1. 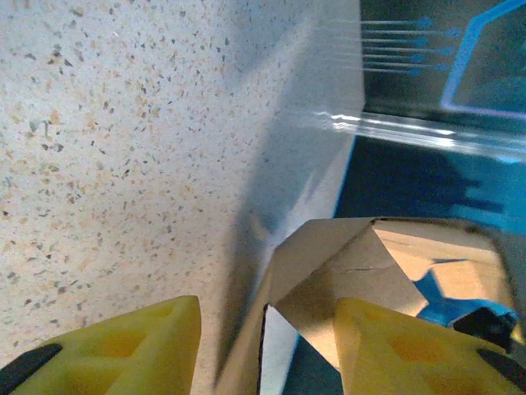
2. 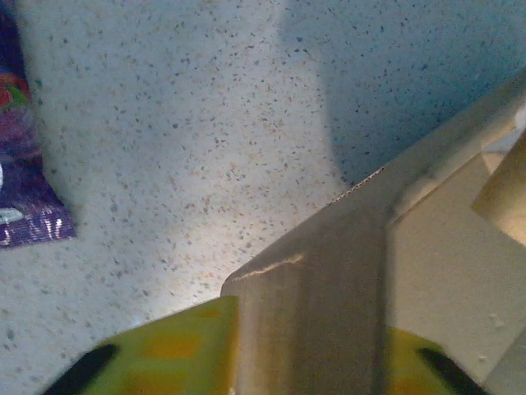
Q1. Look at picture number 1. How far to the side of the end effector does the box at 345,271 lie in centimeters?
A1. 3.0 cm to the right

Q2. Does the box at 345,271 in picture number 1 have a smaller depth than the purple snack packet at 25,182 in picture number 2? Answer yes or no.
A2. yes

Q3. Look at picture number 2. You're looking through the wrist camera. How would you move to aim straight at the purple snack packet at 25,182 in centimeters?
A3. 12.4 cm to the left / 0.6 cm up

